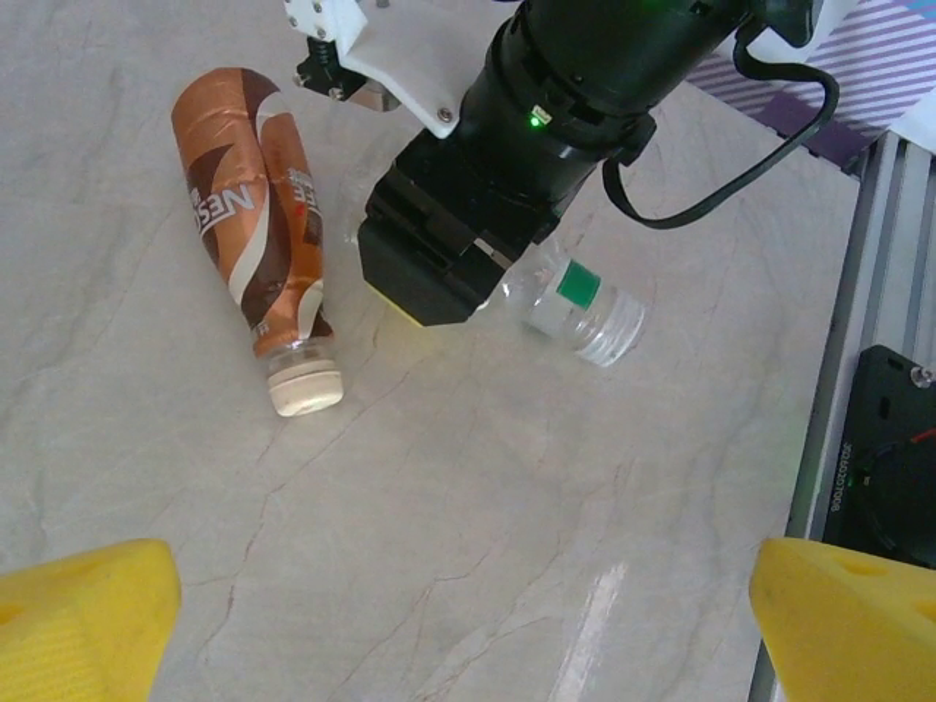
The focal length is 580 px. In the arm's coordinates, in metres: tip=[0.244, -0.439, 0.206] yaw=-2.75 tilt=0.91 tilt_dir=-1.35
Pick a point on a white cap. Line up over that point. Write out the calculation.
White cap: pixel (303, 388)
Going straight down, the gripper lands at: (375, 602)
Offset right in the picture: about -0.039 m
Offset up in the picture: about 0.086 m
Picture right, in the arm's axes = (cos(yaw), sin(yaw)) = (cos(-2.75), sin(-2.75)) = (-0.924, -0.382)
Picture up, in the arm's axes = (-sin(yaw), cos(yaw)) = (0.382, -0.924)
Move = offset right * picture right + offset up * picture up = -0.039 * (-0.924, -0.382) + 0.086 * (0.382, -0.924) = (0.069, -0.065) m
New position = tip + move = (0.244, -0.439) + (0.069, -0.065) = (0.313, -0.504) m
Distance to move = sqrt(0.069^2 + (-0.065)^2) = 0.095 m
Lined up already (within 0.02 m)? 0.095 >= 0.02, so no
